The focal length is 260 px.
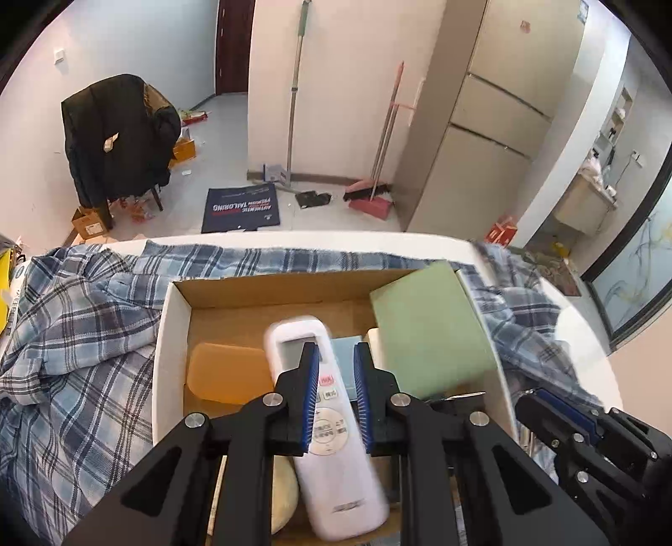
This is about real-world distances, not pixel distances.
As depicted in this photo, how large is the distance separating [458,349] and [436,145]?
109.9cm

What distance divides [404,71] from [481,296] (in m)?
1.378

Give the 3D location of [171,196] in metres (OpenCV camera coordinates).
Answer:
(-1.069, -0.566, 1.368)

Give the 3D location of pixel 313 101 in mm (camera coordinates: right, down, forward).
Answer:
(-119, -981, 1140)

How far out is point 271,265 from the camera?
0.244m

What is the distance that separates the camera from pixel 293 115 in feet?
3.891

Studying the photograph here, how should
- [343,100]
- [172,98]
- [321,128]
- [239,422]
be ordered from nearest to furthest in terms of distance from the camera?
[239,422] → [343,100] → [321,128] → [172,98]

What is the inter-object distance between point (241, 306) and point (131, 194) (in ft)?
4.437

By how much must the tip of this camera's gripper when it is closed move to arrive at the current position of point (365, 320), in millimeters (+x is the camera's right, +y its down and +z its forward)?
(25, -4, 85)

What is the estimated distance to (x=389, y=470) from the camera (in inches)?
5.55

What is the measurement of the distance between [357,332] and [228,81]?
4320mm

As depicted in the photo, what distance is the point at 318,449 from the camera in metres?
0.123

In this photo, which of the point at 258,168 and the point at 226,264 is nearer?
the point at 226,264

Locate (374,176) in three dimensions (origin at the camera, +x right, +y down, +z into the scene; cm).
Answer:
(21.6, -59.7, 133.9)

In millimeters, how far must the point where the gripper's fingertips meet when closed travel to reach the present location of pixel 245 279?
90

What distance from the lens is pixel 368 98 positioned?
1129 mm

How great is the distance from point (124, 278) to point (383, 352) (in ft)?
0.808

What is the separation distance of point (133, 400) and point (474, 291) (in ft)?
1.112

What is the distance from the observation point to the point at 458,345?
17.7 cm

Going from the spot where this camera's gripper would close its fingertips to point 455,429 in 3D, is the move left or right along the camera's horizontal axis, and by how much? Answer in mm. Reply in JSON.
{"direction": "right", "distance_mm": 38}

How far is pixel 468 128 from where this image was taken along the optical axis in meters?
0.838

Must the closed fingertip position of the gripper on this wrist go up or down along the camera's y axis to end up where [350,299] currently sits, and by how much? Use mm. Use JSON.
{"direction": "up", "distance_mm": 21}

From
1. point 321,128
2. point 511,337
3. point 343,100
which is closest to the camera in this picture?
point 511,337

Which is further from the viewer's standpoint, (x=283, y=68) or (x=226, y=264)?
(x=283, y=68)

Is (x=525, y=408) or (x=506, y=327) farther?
(x=506, y=327)

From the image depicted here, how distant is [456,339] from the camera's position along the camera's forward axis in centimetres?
18.0

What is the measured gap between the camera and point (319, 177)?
61.44 inches
